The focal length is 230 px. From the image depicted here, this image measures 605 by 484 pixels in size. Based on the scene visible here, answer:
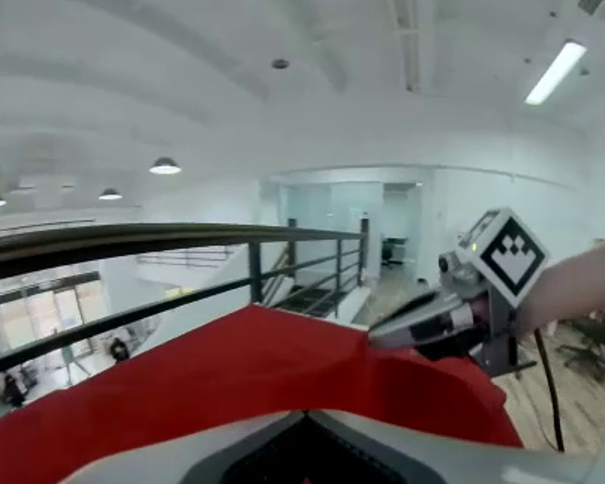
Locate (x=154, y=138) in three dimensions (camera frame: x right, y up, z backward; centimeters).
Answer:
(-337.3, 257.0, -471.4)

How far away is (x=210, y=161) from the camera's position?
498.4 cm

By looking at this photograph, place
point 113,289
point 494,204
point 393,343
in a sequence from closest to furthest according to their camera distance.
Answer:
point 393,343
point 494,204
point 113,289

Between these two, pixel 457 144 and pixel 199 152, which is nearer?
pixel 457 144

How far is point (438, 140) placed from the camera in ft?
10.442

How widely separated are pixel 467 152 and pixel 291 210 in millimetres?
4231

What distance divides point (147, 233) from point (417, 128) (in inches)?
155.21

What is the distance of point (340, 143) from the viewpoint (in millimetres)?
3843

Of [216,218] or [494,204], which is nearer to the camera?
[494,204]

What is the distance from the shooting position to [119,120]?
364.8 centimetres

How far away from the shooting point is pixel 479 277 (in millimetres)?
171

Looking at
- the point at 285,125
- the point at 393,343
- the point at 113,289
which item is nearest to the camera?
the point at 393,343

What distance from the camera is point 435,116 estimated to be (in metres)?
3.153

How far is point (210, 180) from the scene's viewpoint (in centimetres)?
511.1

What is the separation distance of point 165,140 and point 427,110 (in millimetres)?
5404

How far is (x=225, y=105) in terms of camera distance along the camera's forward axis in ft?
13.790

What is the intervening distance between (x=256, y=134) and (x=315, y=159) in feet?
4.495

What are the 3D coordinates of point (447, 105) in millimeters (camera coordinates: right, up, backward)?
(2182, 2210, -3050)

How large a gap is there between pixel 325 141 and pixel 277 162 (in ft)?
3.261

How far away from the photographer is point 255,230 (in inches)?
39.01

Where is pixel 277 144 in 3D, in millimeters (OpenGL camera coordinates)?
(-460, 1881, -4313)

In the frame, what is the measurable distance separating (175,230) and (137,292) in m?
8.119

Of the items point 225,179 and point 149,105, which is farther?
point 225,179
